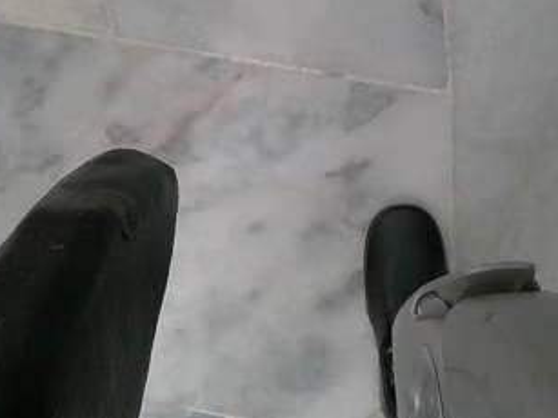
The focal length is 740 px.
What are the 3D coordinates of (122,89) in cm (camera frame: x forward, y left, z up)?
(65.5, 13.7, 10.5)

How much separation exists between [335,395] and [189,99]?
0.29 meters

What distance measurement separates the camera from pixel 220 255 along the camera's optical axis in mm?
656

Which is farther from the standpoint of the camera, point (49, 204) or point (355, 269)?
point (355, 269)

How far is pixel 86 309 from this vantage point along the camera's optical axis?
0.07m

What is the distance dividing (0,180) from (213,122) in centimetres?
19.8

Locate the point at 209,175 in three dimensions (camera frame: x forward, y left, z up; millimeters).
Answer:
(652, 59, 30)

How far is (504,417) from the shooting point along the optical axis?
20.4 cm

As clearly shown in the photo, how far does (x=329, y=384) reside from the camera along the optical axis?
0.65 m

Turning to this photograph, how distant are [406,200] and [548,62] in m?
0.17

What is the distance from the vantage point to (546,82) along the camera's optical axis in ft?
2.01

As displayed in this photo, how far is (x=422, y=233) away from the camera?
0.62 meters

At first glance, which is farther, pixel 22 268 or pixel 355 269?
pixel 355 269

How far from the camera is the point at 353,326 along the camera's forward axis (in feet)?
2.12

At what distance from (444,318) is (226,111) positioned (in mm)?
391

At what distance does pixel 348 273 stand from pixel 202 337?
0.456ft

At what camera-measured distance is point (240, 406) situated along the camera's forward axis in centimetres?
66.5

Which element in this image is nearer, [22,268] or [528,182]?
[22,268]

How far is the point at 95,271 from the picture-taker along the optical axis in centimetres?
7.1

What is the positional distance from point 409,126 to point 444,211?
0.260 feet

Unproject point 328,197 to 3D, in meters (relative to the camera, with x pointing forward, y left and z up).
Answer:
(0.641, -0.044, 0.011)
